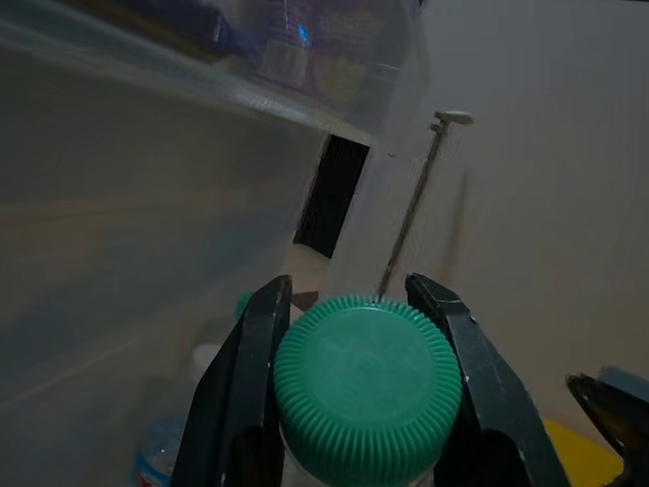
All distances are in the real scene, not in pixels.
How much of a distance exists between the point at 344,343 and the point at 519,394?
0.03 meters

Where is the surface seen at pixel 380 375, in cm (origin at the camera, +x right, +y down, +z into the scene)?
(0.9, 2.1, 6.9)

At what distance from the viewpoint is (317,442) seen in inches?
2.50

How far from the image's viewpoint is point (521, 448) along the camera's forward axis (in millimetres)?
61

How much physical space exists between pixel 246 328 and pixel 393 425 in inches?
1.24

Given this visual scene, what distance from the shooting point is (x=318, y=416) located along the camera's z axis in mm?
65

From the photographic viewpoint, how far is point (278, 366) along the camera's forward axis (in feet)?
0.24

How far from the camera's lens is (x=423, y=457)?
2.48 inches

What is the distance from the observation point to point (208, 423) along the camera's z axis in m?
0.07

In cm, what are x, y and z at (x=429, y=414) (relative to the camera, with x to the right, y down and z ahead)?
(1.5, 2.5, 6.5)

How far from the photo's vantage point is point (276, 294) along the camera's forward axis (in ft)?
0.30

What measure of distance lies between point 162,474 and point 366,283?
50.8 cm

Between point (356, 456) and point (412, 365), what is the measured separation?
16 mm

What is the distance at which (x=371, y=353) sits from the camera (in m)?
0.07

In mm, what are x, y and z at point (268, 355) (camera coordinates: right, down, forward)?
(-9, 19, 75)

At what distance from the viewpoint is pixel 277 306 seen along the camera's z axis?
3.47 inches
